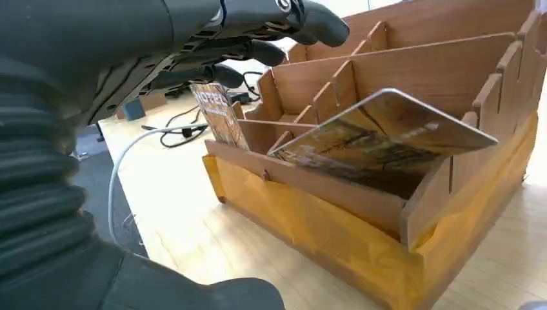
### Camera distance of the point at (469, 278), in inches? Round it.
Around 6 in.

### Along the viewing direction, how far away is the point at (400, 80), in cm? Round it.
Roughly 19 cm from the viewpoint.

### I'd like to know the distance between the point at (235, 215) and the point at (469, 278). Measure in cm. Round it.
I'd say 18 cm.

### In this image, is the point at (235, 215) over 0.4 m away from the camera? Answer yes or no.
no

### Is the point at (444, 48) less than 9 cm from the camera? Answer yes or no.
no

